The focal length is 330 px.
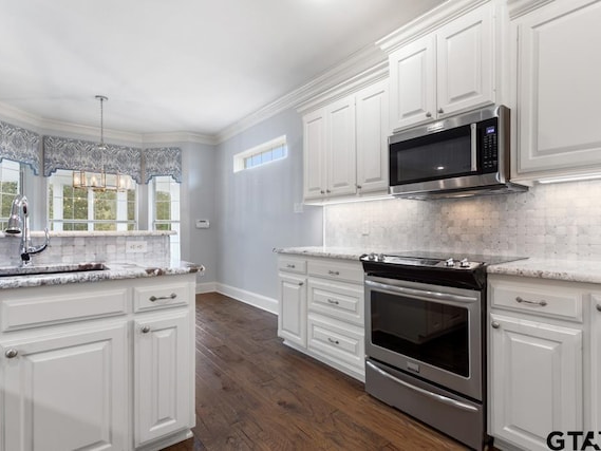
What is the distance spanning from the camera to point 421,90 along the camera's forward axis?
2191mm

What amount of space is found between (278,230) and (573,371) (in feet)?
10.8

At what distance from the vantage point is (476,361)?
1.66 metres

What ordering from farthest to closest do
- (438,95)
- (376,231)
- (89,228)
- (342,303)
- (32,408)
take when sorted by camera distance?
(89,228) > (376,231) > (342,303) > (438,95) > (32,408)

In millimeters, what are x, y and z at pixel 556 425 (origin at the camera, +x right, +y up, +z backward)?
(1136, -886, -1442)

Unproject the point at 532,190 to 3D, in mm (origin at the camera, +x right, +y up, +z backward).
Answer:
(1435, 215, -2010)

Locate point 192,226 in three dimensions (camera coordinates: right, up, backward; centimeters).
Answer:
(-180, -2, -572)

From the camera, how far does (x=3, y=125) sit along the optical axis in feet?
14.7

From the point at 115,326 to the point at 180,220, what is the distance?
14.4 feet

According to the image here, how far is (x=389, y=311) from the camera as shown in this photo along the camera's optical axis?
83.6 inches

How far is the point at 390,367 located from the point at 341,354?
51 centimetres

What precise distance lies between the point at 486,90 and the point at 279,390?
233 cm

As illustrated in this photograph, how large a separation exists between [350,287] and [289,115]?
248cm

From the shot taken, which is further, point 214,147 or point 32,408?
point 214,147

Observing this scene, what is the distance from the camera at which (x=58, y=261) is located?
2.05m

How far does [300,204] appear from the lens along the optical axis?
3.89 meters

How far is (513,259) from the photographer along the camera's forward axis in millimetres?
1910

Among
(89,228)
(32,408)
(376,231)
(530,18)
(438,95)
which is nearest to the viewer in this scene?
(32,408)

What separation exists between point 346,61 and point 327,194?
130cm

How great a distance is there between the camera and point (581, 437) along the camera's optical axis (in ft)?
4.54

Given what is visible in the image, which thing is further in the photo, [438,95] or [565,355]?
[438,95]

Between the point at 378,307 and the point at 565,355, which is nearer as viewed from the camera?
the point at 565,355

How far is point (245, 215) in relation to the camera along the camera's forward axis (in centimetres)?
505
